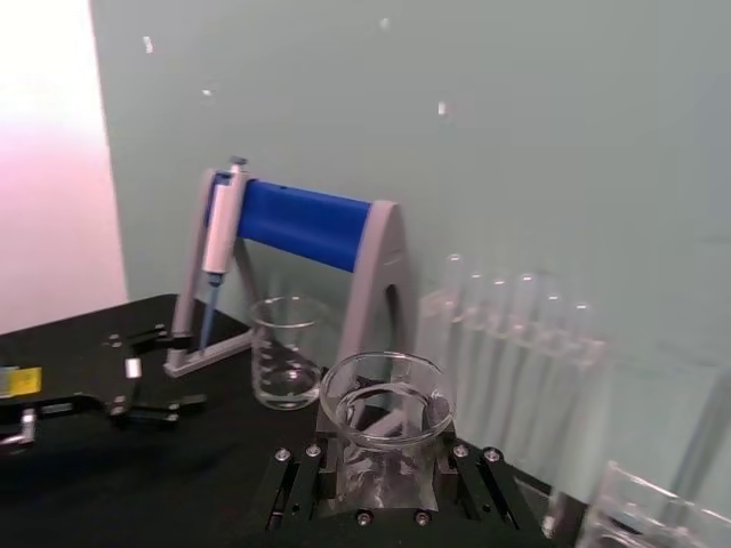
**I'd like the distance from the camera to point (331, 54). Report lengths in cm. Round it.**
Roughly 52 cm.

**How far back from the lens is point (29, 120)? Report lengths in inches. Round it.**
Roughly 34 in.

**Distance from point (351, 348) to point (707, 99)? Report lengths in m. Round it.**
Roughly 0.34 m.

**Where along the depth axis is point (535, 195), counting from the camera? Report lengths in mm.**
Roughly 408 mm.

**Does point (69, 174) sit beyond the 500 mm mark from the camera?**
Yes.

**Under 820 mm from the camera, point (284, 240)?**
Yes.

